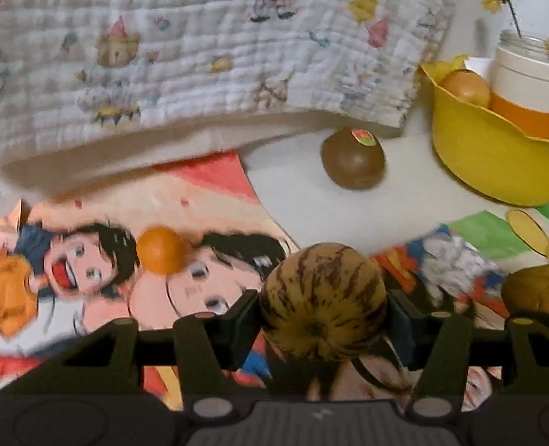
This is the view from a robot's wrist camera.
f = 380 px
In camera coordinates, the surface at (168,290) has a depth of 9.6 inches.
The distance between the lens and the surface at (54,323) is 8.4 inches.
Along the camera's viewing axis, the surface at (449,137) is 12.6 inches out.
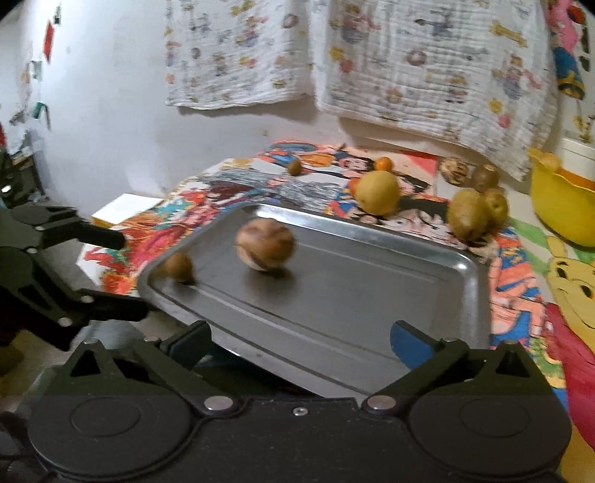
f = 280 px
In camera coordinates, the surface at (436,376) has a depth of 2.5 inches.
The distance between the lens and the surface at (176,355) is 3.5 inches.
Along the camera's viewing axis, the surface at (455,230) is 11.3 inches out.
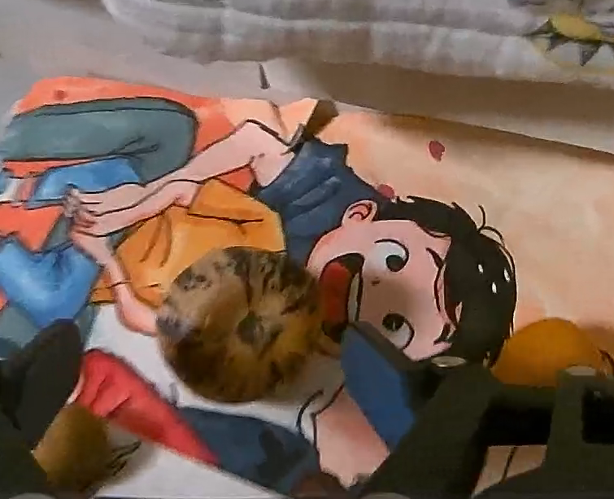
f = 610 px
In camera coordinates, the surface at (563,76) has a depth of 6.1 inches.
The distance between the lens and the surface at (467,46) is 5.9 inches.
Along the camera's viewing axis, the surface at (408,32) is 5.8 inches out.
